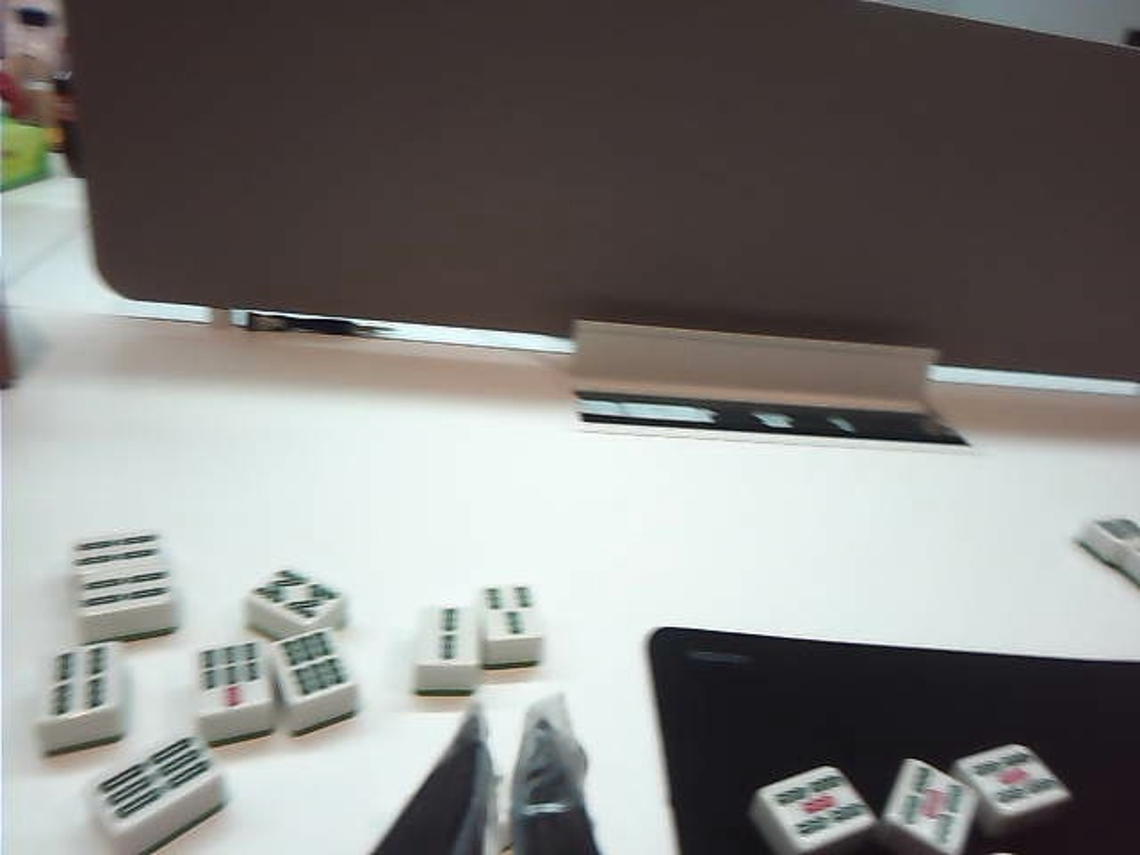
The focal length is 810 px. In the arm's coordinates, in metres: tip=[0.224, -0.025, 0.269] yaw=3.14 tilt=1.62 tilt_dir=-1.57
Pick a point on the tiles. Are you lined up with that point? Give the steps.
Tiles: pixel (930, 806)
Going straight down, the gripper lands: below the image
Gap right in the image ≈ 0.195 m
Gap up in the image ≈ 0.195 m
Image right, in the arm's axes = (cos(yaw), sin(yaw)) = (cos(3.14), sin(3.14)) = (-1.000, 0.002)
Image up, in the arm's axes = (-sin(yaw), cos(yaw)) = (-0.002, -1.000)
Move = gap right × image right + gap up × image up = 0.195 × (-1.000, 0.002) + 0.195 × (-0.002, -1.000) = (-0.195, -0.195) m
Target = tip + move = (0.224, -0.025) + (-0.195, -0.195) = (0.029, -0.220) m
Distance to move = √((-0.195)² + (-0.195)²) = 0.276 m
Lined up (within 0.02 m)? 0.276 ≥ 0.02, so no
